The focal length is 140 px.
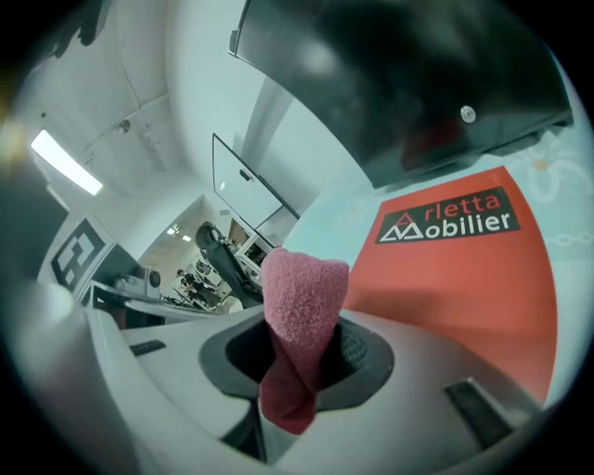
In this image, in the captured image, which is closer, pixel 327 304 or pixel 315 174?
pixel 327 304

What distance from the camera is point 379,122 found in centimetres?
16.4

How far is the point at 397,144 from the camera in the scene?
0.171 meters

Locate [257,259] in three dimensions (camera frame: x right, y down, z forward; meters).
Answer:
(-1.026, 0.624, 3.423)

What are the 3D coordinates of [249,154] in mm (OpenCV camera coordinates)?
(-508, -830, 1293)

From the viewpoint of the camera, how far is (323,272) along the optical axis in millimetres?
69

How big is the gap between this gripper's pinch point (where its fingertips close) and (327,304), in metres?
0.048

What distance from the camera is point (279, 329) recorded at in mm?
66

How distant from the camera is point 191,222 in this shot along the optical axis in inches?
133.11

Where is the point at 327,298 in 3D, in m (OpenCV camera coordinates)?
(0.015, 0.032, 0.067)

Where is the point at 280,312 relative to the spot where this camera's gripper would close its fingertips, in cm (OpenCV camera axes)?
(-0.2, -1.3, -4.1)

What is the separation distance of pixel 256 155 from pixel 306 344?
1545 mm

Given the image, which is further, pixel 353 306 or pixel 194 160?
pixel 194 160

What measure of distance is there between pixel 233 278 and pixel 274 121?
118.9 cm

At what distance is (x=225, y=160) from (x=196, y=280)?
11.477 feet

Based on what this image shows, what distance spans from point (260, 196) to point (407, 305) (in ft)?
4.371

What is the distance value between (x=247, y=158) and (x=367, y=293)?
1.614 metres

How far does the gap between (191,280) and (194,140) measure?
3.316 m

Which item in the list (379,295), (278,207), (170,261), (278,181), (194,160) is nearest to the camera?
(379,295)

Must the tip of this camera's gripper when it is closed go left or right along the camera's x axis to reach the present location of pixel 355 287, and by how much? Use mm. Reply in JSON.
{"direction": "right", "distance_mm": 63}

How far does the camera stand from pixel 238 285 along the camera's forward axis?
89.2cm

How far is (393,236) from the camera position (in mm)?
132

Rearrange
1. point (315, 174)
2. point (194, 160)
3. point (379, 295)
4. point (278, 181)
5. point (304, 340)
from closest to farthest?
point (304, 340) < point (379, 295) < point (315, 174) < point (278, 181) < point (194, 160)

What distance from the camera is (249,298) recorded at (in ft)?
2.946

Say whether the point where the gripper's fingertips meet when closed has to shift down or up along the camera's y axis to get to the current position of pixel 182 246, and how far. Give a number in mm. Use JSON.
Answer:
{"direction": "down", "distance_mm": 293}

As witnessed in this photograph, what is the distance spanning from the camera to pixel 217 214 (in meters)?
3.080

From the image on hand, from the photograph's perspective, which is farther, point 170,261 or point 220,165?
point 170,261
